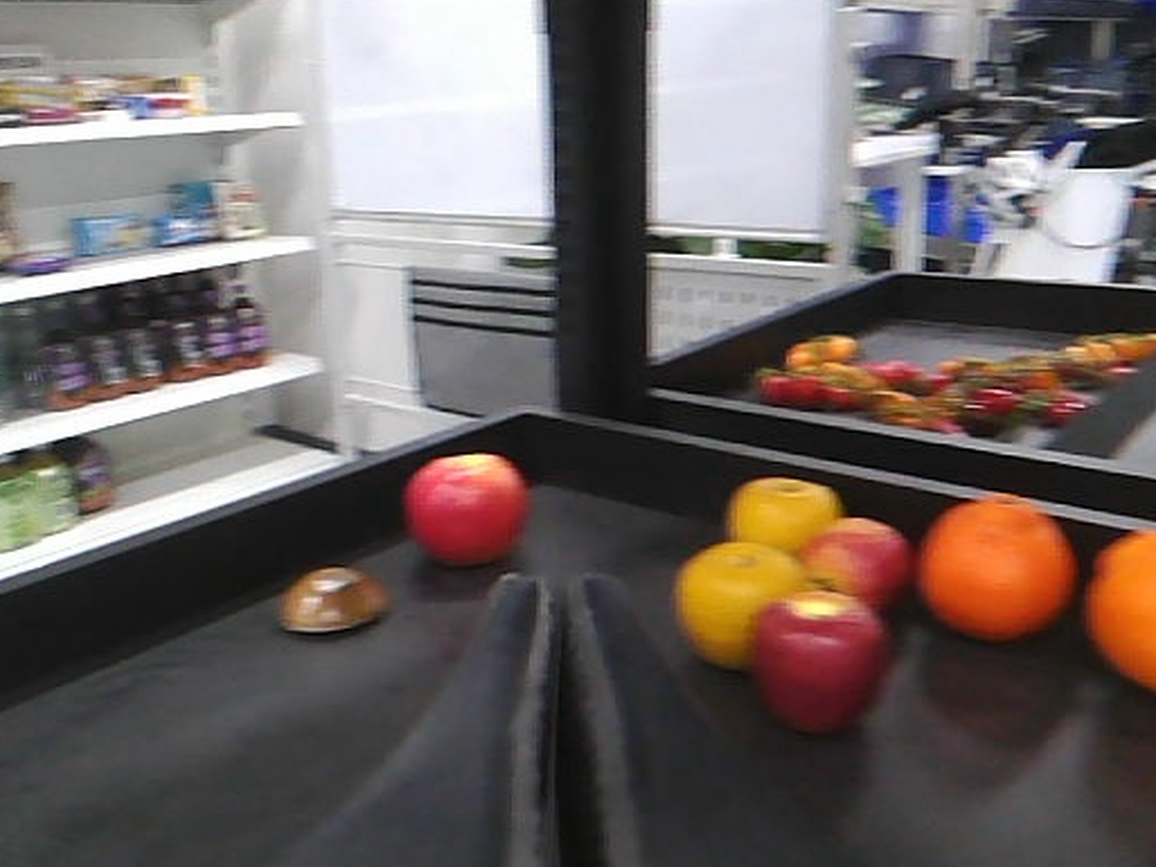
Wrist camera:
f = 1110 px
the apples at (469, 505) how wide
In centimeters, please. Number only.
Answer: 9.8
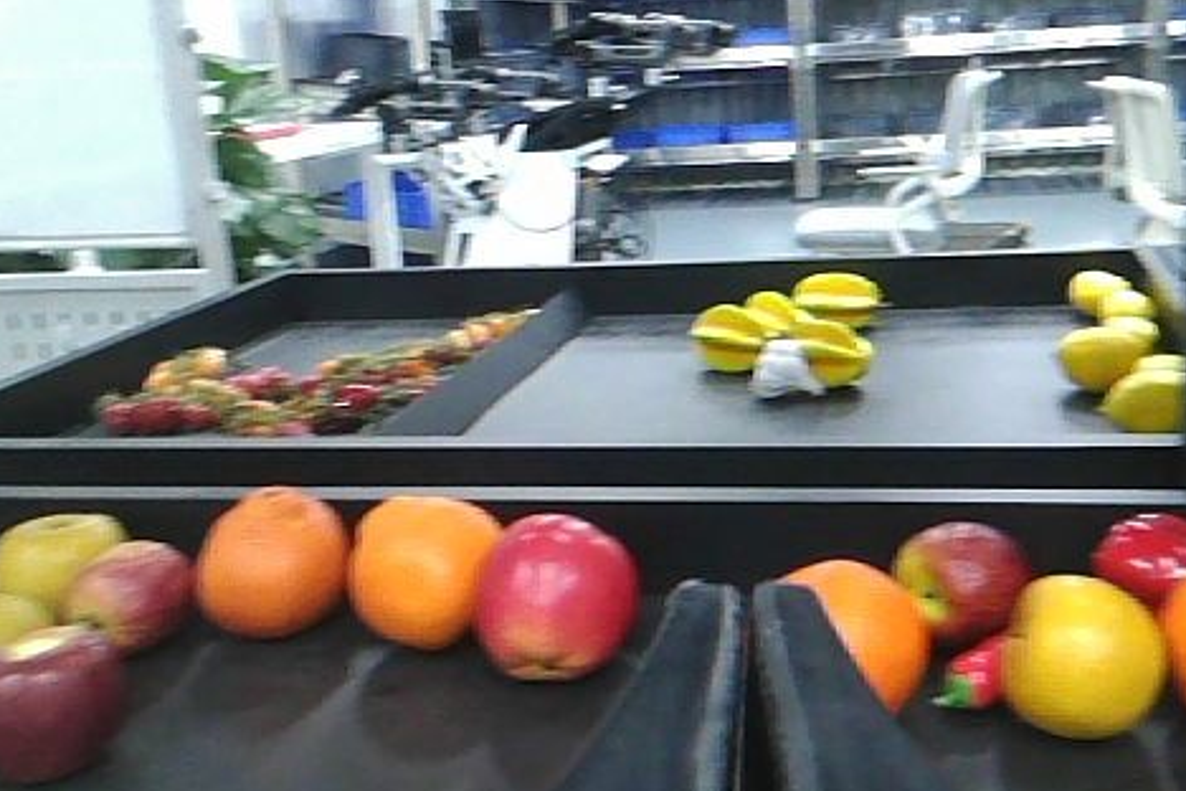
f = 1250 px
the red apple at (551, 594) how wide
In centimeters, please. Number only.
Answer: 9.5
